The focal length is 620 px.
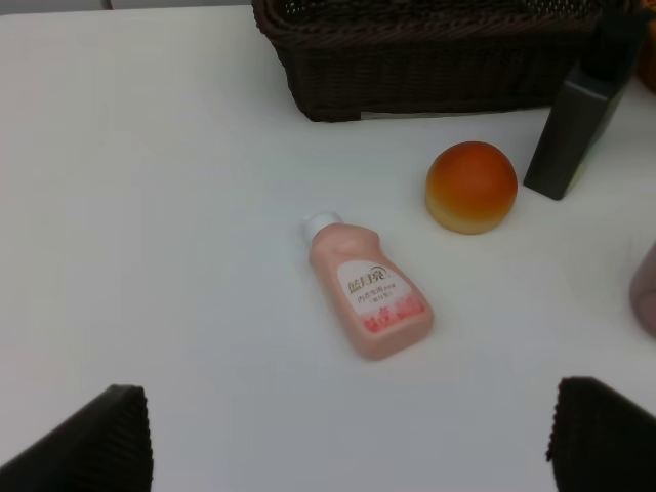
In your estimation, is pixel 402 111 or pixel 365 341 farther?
pixel 402 111

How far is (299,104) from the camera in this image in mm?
545

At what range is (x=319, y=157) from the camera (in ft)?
1.72

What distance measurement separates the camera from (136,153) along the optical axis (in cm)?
52.3

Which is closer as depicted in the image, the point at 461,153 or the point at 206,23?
the point at 461,153

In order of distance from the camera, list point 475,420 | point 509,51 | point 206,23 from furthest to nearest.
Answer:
point 206,23 > point 509,51 > point 475,420

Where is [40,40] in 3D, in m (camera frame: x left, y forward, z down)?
(0.274, 0.606, -0.197)

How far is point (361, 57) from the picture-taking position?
1.603ft

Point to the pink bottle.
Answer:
(368, 301)

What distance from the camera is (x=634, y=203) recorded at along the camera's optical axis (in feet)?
1.63

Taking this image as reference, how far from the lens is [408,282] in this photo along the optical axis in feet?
1.39

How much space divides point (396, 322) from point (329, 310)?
0.06 meters

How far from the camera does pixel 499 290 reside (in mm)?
449

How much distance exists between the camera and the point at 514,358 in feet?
1.37

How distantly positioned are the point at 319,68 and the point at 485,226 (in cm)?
18.0

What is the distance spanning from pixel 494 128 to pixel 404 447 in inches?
11.59

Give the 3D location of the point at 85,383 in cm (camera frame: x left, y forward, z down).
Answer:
(15.4, 40.6, 9.0)

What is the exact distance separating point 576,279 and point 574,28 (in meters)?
0.19

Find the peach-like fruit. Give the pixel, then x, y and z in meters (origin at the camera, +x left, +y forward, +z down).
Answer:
[469, 188], at (-0.104, 0.448, -0.041)

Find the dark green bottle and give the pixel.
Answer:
(580, 123)
